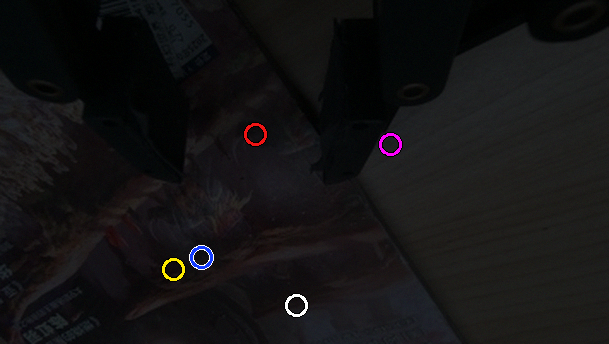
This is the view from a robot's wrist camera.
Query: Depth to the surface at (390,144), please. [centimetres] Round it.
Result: About 11 cm.
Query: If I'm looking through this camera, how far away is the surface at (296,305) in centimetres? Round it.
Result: About 14 cm.
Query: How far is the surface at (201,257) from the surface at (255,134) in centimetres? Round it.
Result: About 6 cm.
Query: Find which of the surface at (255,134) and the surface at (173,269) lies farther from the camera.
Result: The surface at (173,269).
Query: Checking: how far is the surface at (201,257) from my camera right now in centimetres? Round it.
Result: About 13 cm.
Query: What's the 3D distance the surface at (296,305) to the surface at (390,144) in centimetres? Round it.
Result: About 7 cm.
